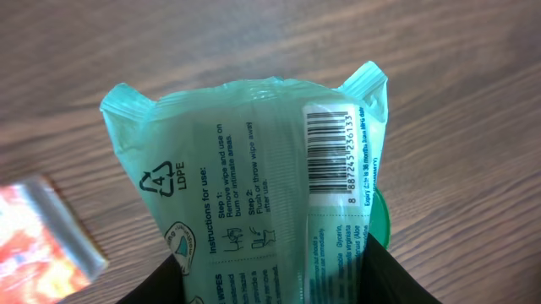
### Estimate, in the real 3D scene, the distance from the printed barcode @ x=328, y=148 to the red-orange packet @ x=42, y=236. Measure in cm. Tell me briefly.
The distance of the printed barcode @ x=328, y=148 from the red-orange packet @ x=42, y=236 is about 18 centimetres.

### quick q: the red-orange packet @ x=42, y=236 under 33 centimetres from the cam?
yes

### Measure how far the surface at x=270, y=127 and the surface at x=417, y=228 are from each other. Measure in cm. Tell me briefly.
The 3D distance between the surface at x=270, y=127 and the surface at x=417, y=228 comes to 19 centimetres.

